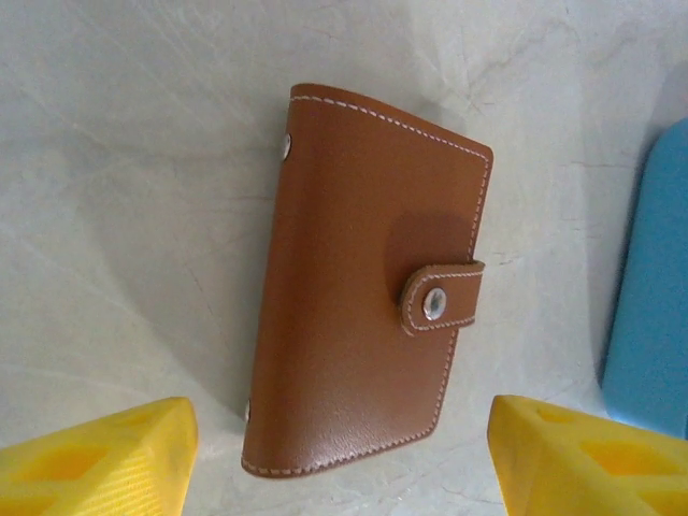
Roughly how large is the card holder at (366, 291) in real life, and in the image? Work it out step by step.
True size ≈ 10.3 cm
Opposite edges: (348, 462), (396, 109)
Apparent size = sqrt((396 - 348)^2 + (462 - 109)^2) = 356 px
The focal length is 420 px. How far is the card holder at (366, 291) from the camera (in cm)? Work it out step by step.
Distance from the camera = focal length * true size / apparent size = 420 * 10.3 / 356 = 12.2 cm
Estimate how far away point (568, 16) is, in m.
0.179
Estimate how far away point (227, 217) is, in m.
0.116
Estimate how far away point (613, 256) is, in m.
0.232
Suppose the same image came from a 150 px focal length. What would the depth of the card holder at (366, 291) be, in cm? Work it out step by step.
Distance from the camera = focal length * true size / apparent size = 150 * 10.3 / 356 = 4.3 cm
